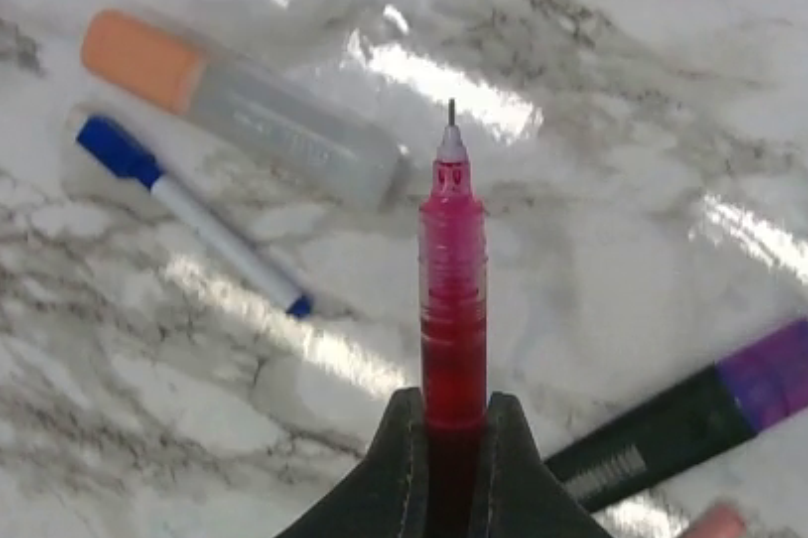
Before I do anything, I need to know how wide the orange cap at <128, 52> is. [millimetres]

That'd be about 23 millimetres.

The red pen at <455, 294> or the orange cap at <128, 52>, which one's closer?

I'd say the red pen.

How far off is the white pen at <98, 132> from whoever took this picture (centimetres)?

Around 27.6 centimetres.

